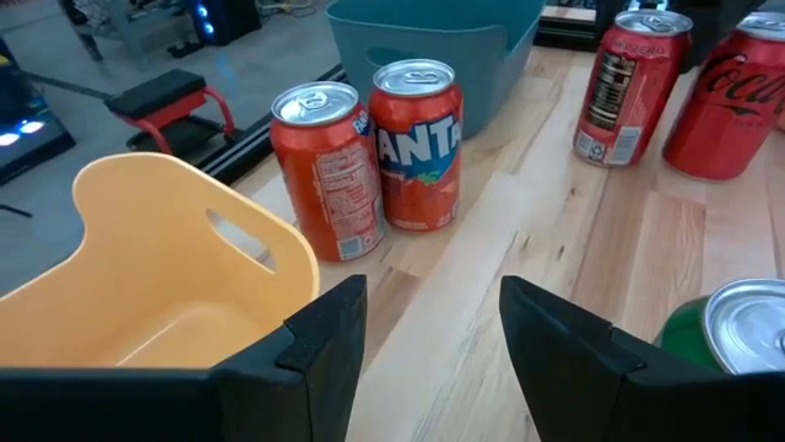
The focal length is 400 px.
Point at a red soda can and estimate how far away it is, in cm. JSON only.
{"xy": [415, 104], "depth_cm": 25.3}
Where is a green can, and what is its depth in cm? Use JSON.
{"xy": [724, 332], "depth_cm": 12.1}
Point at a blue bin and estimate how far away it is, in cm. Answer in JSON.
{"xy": [472, 34], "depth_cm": 33.3}
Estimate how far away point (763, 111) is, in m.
0.30
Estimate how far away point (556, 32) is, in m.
0.59
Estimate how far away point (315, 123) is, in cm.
23.4
